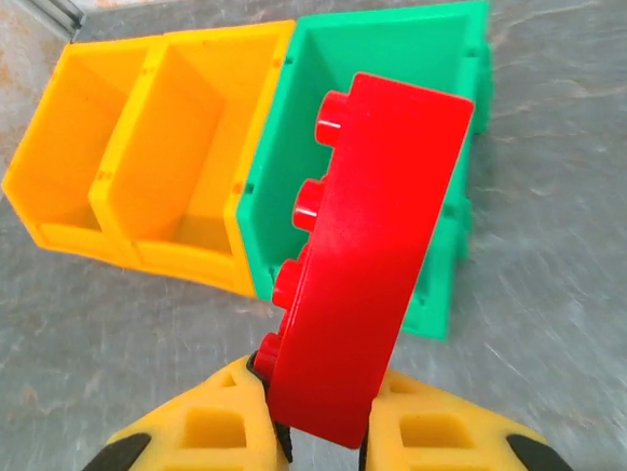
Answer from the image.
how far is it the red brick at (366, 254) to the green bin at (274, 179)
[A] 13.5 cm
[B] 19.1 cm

B

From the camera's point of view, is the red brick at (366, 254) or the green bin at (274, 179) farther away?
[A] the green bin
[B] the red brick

A

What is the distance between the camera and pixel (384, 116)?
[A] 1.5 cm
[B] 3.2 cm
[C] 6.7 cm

C

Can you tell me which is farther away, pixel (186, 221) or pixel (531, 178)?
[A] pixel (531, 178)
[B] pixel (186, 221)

B

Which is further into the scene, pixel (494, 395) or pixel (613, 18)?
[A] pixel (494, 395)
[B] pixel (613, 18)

B

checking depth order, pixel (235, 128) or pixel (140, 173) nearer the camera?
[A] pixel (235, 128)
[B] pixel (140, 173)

B

